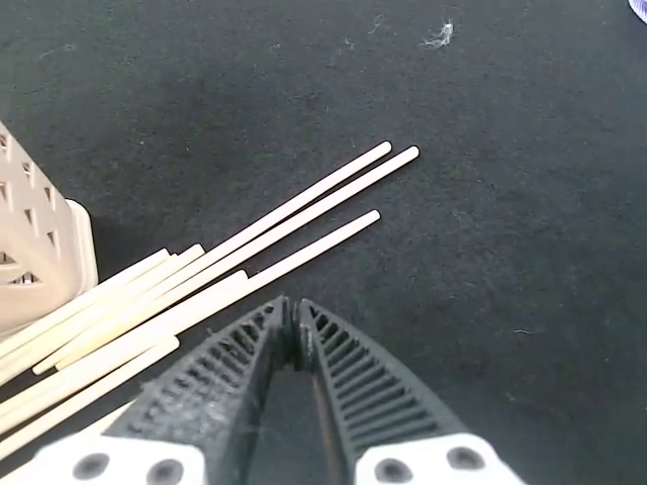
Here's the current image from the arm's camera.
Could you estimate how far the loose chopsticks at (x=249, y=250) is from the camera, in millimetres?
209 mm
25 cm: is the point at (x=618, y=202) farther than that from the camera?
no
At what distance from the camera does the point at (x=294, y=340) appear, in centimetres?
13.1 cm
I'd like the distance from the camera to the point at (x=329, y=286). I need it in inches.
7.9 in
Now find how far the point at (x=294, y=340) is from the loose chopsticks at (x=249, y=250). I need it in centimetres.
8.4 cm
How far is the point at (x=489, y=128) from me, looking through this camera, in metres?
0.227 m
